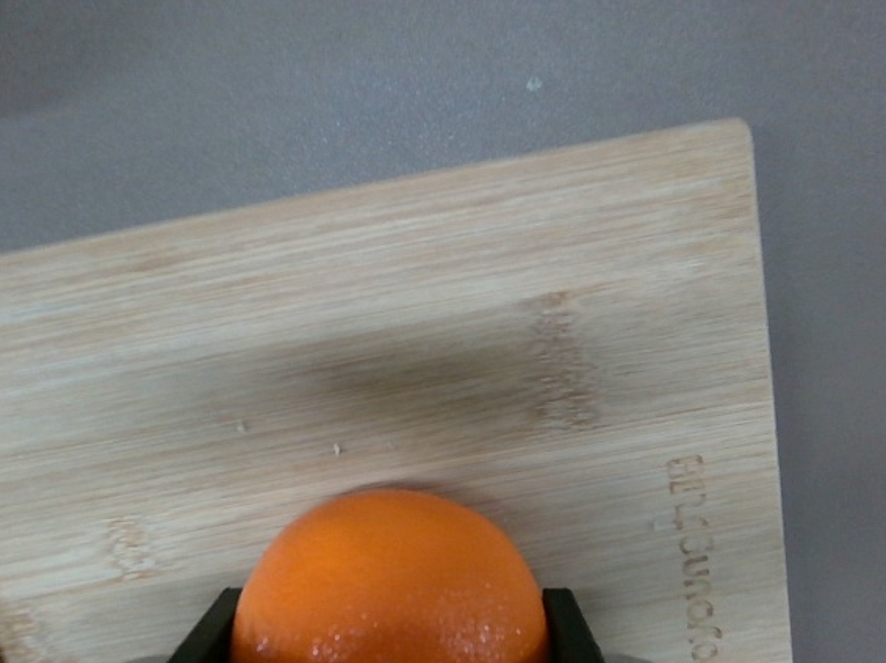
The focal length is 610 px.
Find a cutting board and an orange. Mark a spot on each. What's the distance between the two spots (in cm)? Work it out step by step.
Cutting board: pixel (526, 336), depth ≈ 15.6 cm
Orange: pixel (390, 626), depth ≈ 12.2 cm
Offset in the image plane ≈ 6.9 cm
Depth offset = 15.6 − 12.2 = 3.4 cm
Distance = √(offset in the image plane² + depth offset²) = √(6.9² + 3.4²) = 7.7 cm
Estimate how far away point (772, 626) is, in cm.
17.4
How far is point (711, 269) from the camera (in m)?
0.15
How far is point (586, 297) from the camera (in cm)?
15.4
